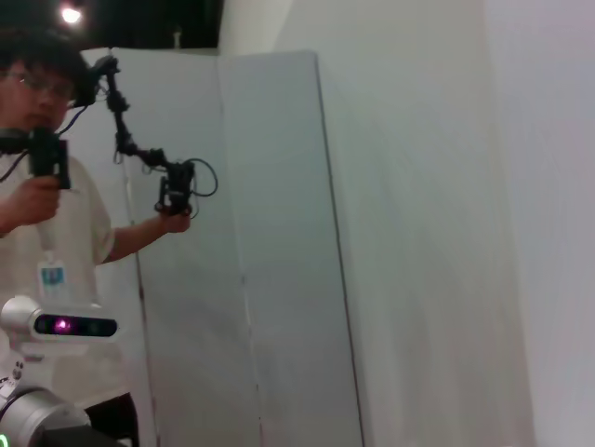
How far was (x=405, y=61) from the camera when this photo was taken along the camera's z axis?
1.458 m

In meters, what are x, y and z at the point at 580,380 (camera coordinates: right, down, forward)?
(0.327, 0.183, 0.671)

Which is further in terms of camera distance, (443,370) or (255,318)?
(255,318)

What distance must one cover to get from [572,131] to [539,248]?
0.154 m

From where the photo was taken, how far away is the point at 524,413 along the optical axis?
1.102 meters

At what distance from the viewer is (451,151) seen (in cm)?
127.6

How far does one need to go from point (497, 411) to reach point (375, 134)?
86.2 cm

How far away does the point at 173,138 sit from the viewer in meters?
2.136

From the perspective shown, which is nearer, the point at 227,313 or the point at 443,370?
the point at 443,370

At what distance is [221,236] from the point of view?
2124 mm

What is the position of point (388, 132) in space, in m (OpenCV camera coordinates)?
(0.241, -0.264, 1.612)

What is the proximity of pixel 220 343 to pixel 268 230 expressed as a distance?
454 mm

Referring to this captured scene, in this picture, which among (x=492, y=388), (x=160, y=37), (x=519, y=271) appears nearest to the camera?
(x=519, y=271)

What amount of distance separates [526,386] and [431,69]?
726 millimetres

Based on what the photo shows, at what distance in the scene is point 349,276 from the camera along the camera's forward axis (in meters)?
2.084

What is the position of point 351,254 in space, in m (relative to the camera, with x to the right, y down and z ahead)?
(0.174, 0.107, 2.035)

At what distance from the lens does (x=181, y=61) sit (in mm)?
2178

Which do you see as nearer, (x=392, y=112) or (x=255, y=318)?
(x=392, y=112)

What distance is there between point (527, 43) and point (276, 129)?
5.000ft

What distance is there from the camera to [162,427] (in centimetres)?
204.8

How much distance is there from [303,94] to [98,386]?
134.5 cm

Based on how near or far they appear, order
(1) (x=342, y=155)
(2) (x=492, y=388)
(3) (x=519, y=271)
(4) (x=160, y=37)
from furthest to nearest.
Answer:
(4) (x=160, y=37)
(1) (x=342, y=155)
(2) (x=492, y=388)
(3) (x=519, y=271)

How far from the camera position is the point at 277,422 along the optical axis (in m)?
2.102
